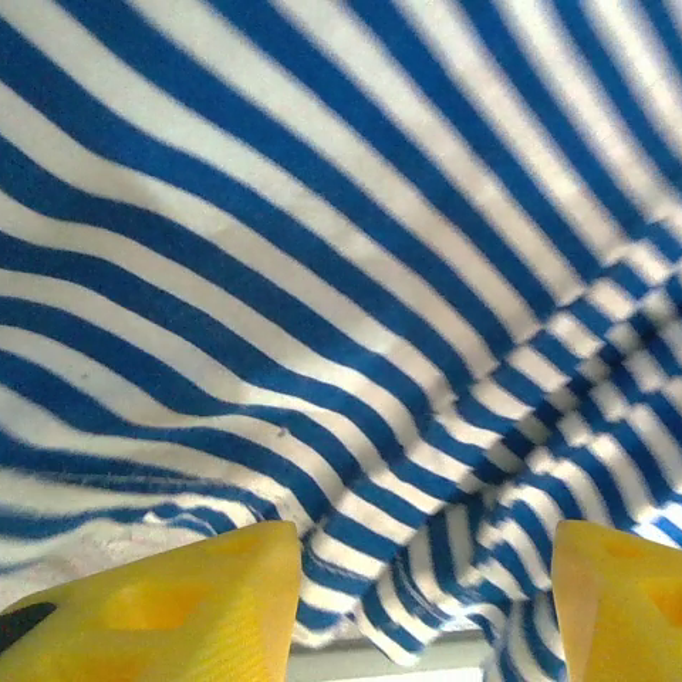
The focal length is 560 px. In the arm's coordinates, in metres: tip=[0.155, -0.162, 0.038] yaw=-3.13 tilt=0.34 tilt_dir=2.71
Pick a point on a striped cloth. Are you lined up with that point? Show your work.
Striped cloth: at (425, 280)
Going straight down, the gripper lands at: (382, 435)
Gap right in the picture ~ 0.008 m
Gap up in the picture ~ 0.035 m
Picture right, in the arm's axes = (cos(yaw), sin(yaw)) = (cos(-3.13), sin(-3.13)) = (-1.000, -0.012)
Picture up, in the arm's axes = (-sin(yaw), cos(yaw)) = (0.012, -1.000)
Move = gap right * picture right + gap up * picture up = 0.008 * (-1.000, -0.012) + 0.035 * (0.012, -1.000) = (-0.008, -0.035) m
Target = tip + move = (0.155, -0.162) + (-0.008, -0.035) = (0.147, -0.197) m
Distance to move = sqrt((-0.008)**2 + (-0.035)**2) = 0.036 m
Lined up (within 0.02 m)? 0.036 >= 0.02, so no
